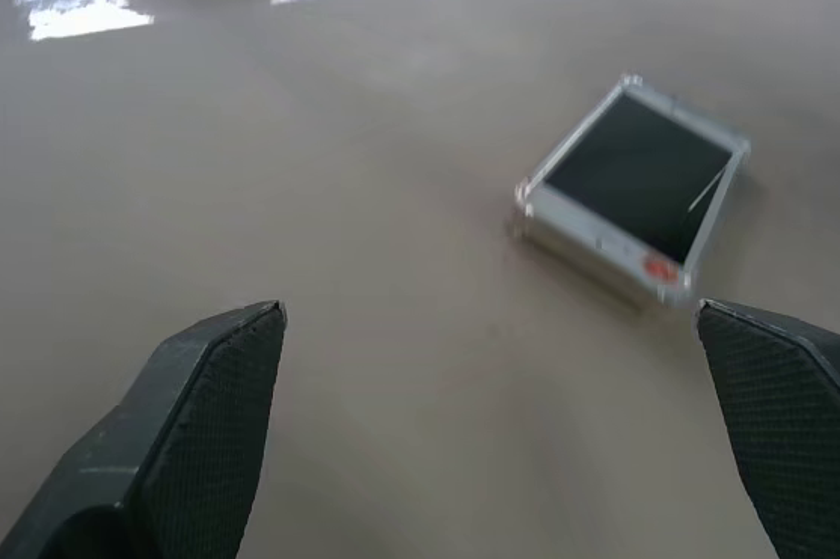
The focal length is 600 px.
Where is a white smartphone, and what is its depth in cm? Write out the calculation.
Position in the image: (626, 195)
Endpoints: (559, 145), (712, 232)
Size in pixels = √((712 - 559)² + (232 - 145)²) = 176 px
True size ≈ 5.8 cm
Depth = focal length × true size / size in pixels = 600 × 5.8 / 176 = 19.8 cm
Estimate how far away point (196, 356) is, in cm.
7.2
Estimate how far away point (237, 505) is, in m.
0.077
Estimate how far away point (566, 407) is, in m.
0.141
